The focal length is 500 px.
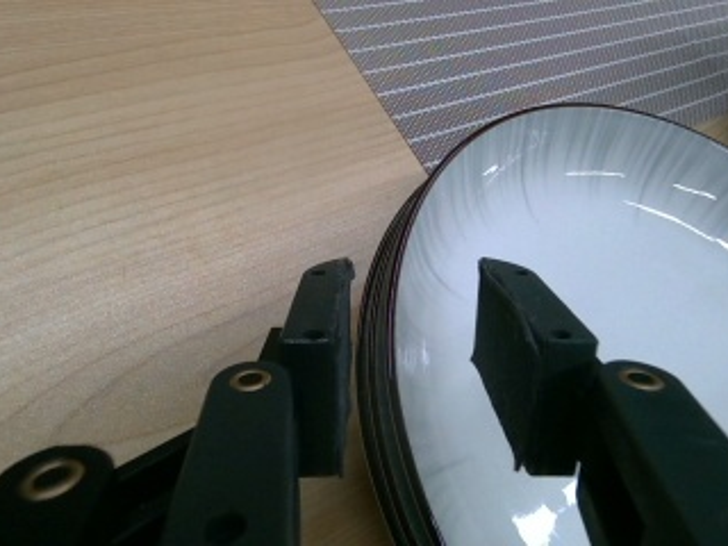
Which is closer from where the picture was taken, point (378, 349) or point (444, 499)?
point (378, 349)

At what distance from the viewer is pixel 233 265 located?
0.16m

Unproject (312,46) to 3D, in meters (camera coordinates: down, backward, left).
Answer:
(-0.096, -0.210, 0.022)

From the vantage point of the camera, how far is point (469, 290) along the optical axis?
0.490 feet

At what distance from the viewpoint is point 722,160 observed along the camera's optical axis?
0.17 meters

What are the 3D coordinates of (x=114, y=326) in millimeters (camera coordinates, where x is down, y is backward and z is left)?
(15, -140, 71)

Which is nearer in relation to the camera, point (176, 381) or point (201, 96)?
point (176, 381)

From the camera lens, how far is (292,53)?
0.21 meters

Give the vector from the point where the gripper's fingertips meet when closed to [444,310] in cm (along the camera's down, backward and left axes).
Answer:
(0.3, -2.5, -1.2)

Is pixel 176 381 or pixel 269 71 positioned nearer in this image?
pixel 176 381

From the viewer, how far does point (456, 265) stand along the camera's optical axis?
0.470ft

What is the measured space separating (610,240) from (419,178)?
7.4cm

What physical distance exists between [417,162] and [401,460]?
138 millimetres

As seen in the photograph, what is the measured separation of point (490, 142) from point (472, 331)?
56 millimetres

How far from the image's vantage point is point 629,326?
0.570 ft

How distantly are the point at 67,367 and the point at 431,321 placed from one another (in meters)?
0.10

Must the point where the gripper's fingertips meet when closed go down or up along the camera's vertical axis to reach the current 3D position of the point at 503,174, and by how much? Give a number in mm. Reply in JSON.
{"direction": "up", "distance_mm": 39}

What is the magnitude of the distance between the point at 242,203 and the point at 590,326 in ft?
0.42

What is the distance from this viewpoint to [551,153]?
163 millimetres

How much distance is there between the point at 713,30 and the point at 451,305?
307 millimetres

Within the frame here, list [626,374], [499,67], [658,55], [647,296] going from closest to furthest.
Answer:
[626,374] < [647,296] < [499,67] < [658,55]

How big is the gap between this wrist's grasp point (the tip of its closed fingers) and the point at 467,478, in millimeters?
58

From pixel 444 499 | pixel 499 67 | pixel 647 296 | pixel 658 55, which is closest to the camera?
pixel 444 499

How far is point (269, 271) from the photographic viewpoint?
160 millimetres

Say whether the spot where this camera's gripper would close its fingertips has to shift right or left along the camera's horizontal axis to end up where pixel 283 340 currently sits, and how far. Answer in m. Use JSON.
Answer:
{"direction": "left", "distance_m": 0.023}

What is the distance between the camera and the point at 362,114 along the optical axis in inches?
7.90

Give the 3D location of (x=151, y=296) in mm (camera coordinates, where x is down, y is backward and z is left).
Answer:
(7, -146, 63)
